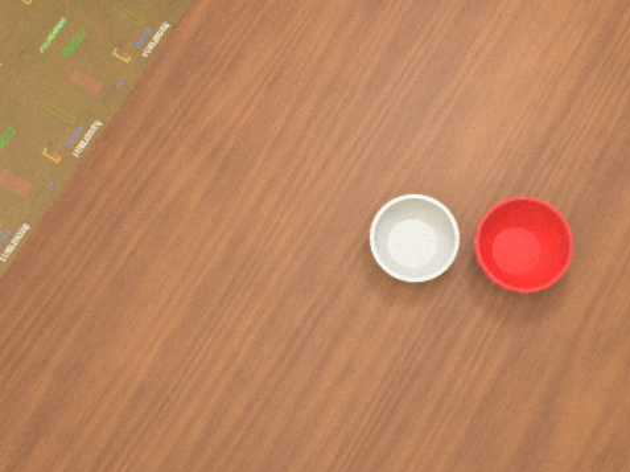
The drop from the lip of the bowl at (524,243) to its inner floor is 1.5 inches.
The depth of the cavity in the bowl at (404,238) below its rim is 1.1 inches.
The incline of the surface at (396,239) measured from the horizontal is 0°.
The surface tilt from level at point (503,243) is 0°.
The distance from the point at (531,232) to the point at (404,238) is 5.2 inches.
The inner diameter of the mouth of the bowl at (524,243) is 3.5 inches.
